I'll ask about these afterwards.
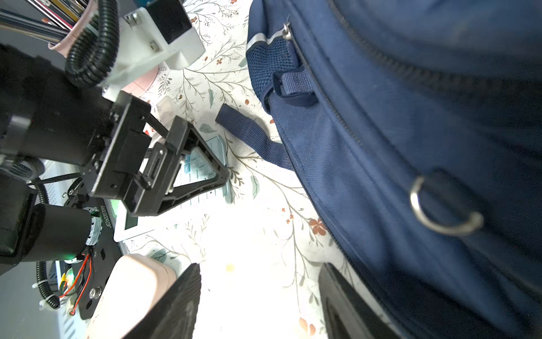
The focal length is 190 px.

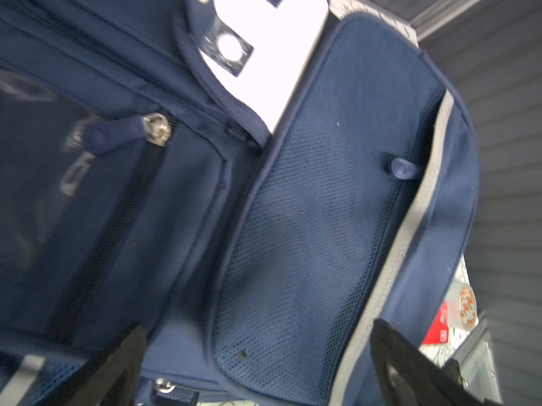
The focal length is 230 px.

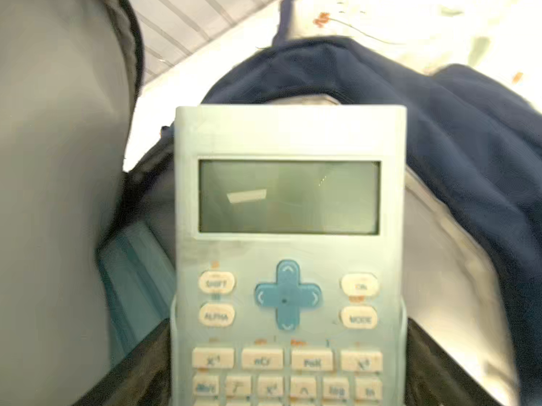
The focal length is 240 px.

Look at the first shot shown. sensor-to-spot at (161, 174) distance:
12.9 cm.
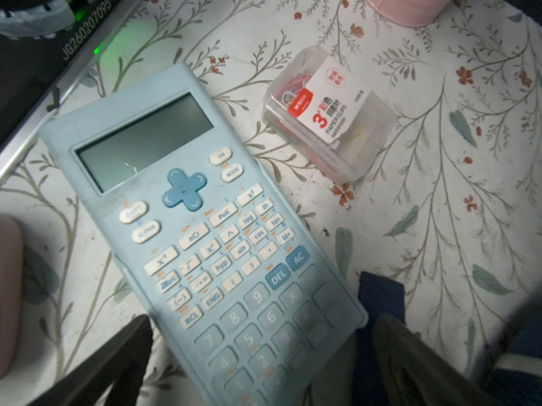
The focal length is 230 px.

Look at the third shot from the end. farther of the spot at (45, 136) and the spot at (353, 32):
The spot at (353, 32).
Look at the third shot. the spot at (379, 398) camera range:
7.7 cm.
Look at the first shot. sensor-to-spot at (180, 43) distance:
15.4 cm.
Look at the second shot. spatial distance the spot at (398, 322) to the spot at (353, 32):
18.0 cm.
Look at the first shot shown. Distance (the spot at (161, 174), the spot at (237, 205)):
8.8 cm.
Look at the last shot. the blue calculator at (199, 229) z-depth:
10.5 cm.
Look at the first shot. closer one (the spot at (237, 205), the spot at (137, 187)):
The spot at (137, 187).
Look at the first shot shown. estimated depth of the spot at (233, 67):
27.5 cm.
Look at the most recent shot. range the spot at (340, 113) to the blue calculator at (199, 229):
9.4 cm.
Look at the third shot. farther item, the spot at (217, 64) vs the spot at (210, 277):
The spot at (217, 64).
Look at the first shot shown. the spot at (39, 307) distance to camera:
27.0 cm.
